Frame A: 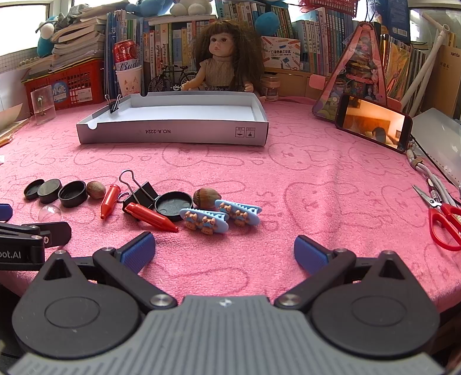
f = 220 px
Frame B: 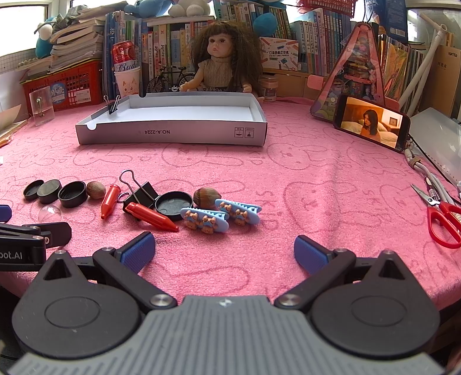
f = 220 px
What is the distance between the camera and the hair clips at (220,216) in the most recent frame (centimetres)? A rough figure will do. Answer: 17 centimetres
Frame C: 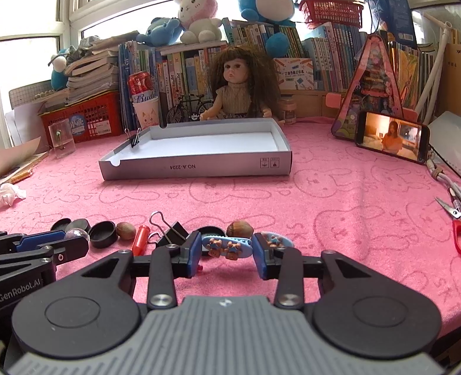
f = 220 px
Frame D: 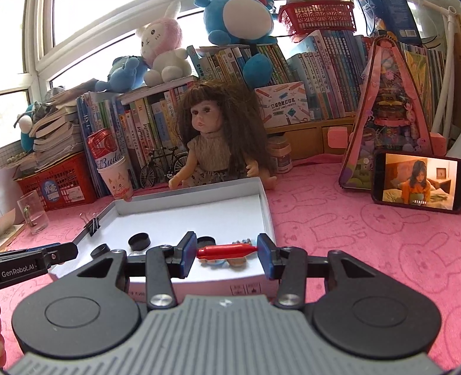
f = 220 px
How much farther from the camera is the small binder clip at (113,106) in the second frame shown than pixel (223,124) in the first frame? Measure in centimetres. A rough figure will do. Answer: 10 centimetres
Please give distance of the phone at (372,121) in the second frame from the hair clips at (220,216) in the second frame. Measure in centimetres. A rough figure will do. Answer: 39 centimetres
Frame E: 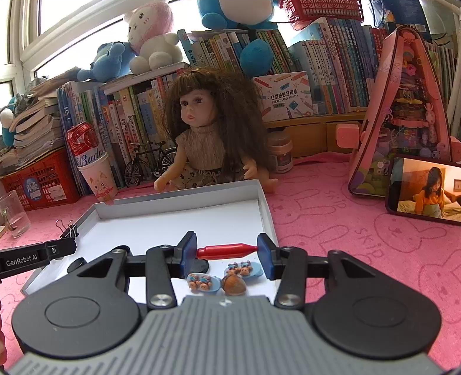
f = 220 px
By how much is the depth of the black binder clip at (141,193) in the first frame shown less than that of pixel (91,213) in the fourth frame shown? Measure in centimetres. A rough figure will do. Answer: 29 centimetres
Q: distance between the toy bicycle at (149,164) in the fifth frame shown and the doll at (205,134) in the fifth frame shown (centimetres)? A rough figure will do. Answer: 19 centimetres
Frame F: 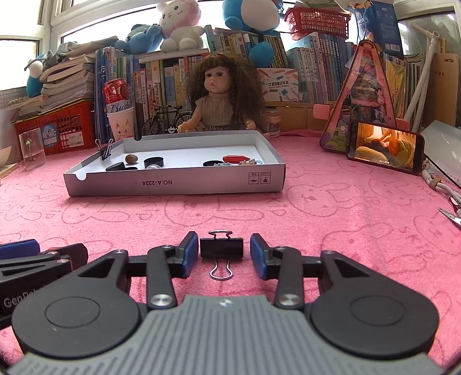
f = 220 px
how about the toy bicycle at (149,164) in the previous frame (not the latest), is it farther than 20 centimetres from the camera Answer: Yes
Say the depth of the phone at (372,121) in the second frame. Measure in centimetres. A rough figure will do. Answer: 37 centimetres
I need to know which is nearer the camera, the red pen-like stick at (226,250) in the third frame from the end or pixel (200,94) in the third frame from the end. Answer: The red pen-like stick at (226,250) in the third frame from the end
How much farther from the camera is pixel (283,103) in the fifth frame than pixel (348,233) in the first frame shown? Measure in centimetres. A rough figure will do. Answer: 25 centimetres
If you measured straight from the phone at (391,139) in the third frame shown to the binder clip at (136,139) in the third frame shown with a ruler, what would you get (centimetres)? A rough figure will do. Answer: 54 centimetres
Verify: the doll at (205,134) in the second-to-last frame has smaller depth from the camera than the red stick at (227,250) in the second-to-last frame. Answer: No
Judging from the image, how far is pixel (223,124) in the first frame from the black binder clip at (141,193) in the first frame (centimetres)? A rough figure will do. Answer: 15 centimetres
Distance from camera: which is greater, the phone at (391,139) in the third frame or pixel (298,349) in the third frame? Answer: The phone at (391,139) in the third frame
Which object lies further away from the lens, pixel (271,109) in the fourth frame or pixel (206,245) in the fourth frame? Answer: Pixel (271,109) in the fourth frame
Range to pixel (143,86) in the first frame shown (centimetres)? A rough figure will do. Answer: 60 centimetres
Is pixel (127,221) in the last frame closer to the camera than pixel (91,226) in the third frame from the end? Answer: Yes
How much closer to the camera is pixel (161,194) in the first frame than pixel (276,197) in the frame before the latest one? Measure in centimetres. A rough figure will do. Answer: 15 centimetres
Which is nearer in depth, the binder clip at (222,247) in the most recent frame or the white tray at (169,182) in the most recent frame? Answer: The binder clip
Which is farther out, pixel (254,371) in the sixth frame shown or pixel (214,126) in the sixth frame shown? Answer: Pixel (214,126) in the sixth frame shown
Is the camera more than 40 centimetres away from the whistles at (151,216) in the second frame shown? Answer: No
